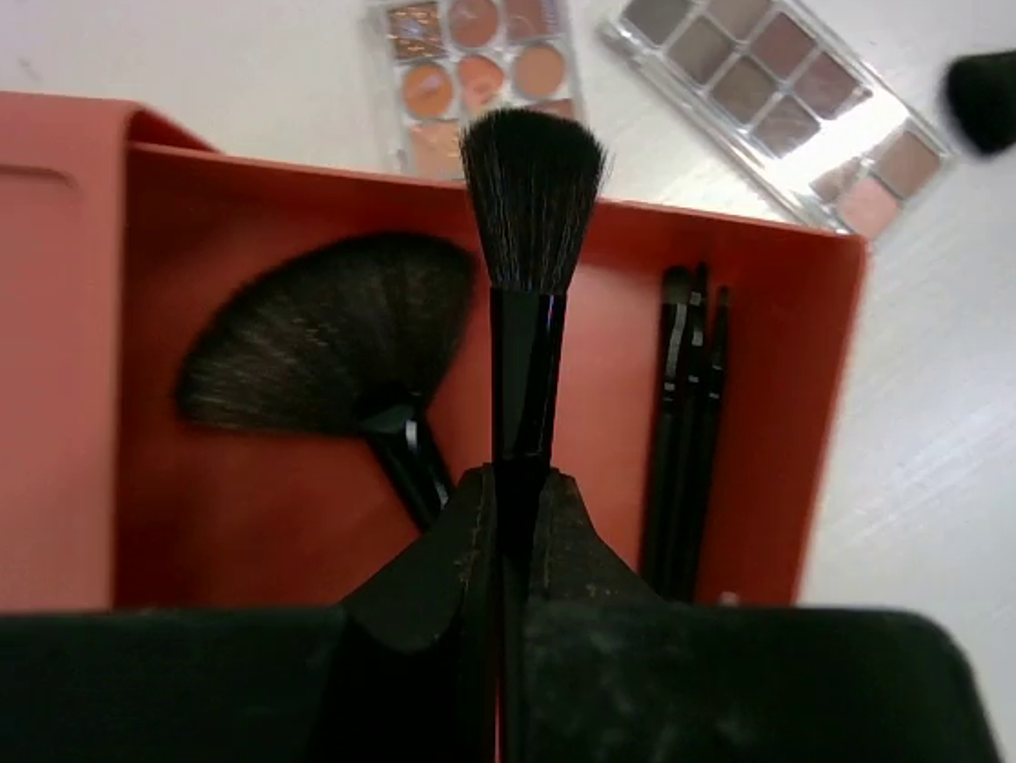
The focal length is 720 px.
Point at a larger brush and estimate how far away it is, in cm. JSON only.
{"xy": [536, 164], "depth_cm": 12.8}
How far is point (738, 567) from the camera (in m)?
0.17
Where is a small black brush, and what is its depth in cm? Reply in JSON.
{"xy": [337, 343], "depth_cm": 17.6}
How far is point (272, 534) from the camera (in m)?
0.19
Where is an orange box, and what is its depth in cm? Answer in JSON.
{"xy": [113, 228], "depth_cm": 12.0}
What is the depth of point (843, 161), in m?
0.26
